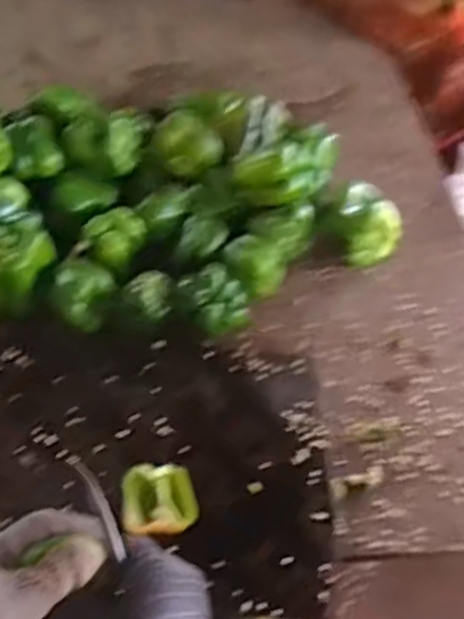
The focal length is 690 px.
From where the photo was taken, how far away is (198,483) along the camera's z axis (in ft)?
2.043

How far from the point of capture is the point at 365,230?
0.778 m

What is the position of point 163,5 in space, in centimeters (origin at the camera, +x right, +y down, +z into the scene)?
(-12.4, -54.6, 125.2)

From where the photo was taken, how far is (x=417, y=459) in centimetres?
67.1

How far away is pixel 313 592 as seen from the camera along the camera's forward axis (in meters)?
0.579

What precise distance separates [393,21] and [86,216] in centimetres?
68.1

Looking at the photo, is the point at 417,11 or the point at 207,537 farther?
the point at 417,11

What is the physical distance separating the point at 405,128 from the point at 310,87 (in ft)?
0.511

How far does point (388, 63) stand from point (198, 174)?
0.479 meters

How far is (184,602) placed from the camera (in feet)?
1.406

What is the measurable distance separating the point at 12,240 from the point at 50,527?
35.0 cm

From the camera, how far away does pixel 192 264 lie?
2.492 feet

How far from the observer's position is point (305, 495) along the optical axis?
2.064 feet

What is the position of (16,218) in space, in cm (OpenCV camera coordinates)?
(-23.4, -9.9, 75.1)

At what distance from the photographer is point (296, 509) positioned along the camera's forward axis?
62.0cm

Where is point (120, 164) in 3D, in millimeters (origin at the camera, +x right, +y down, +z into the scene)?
(-130, -169, 813)

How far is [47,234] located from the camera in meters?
0.749

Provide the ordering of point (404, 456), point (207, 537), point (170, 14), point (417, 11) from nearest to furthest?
point (207, 537) → point (404, 456) → point (417, 11) → point (170, 14)

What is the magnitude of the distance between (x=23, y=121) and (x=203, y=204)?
9.10 inches

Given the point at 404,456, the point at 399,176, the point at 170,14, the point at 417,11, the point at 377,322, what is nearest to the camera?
the point at 404,456

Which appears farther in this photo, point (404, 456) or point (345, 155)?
point (345, 155)

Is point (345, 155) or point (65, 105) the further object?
point (345, 155)

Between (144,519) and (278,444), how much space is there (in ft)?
0.482
